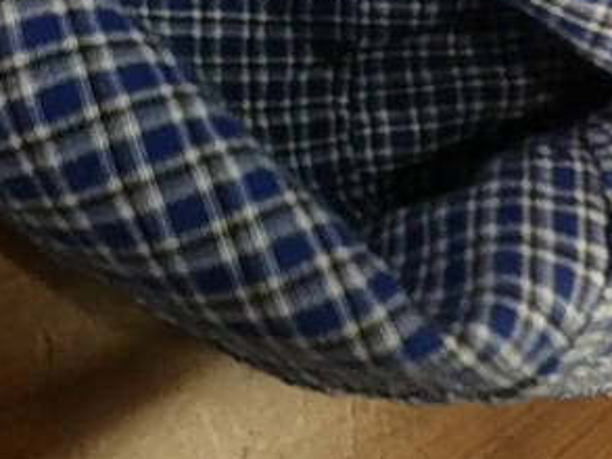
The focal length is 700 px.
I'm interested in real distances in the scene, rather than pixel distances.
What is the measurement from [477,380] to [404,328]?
13 millimetres

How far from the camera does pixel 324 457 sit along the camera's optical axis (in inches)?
5.35

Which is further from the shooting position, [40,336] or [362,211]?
[362,211]

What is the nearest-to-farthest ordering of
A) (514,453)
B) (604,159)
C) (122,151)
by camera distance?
(122,151) → (604,159) → (514,453)

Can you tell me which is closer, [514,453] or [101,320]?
[101,320]

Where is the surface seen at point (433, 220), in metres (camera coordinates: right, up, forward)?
(0.017, 0.001, 0.094)

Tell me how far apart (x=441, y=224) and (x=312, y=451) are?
63mm

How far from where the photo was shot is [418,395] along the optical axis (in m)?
0.083

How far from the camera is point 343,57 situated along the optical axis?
119 millimetres

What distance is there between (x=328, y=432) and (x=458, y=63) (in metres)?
0.075

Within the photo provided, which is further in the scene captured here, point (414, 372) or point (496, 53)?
point (496, 53)

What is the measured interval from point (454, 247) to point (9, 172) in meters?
0.055

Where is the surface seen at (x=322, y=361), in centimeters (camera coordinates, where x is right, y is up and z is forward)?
(0.2, -1.5, 7.8)

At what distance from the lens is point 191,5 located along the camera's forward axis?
0.105 m

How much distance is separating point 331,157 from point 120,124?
5.7 cm

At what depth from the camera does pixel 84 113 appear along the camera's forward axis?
69 mm

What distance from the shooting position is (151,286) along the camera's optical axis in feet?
0.254

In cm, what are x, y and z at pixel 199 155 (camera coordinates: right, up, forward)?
(-1.1, 0.8, 7.2)

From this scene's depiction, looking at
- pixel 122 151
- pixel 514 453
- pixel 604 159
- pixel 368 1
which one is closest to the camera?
pixel 122 151

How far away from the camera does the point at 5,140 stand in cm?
7.0

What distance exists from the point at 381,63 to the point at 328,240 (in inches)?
2.23

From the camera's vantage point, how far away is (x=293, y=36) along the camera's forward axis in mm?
114

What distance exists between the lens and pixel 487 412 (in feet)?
0.537
